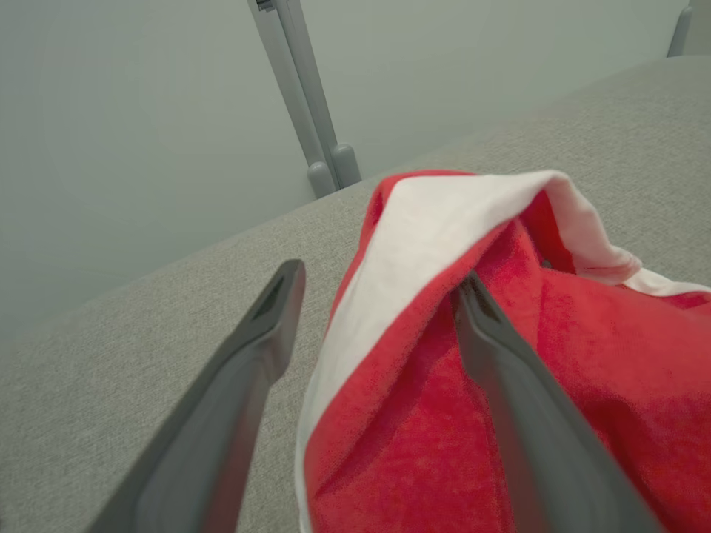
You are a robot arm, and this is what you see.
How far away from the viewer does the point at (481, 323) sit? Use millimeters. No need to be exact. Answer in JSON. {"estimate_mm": 77}
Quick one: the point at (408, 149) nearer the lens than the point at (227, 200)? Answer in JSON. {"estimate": false}
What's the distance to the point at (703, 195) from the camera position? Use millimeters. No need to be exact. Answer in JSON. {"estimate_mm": 216}
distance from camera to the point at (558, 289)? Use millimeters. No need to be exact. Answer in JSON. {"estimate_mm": 97}
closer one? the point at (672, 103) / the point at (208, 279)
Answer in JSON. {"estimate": "point at (208, 279)"}
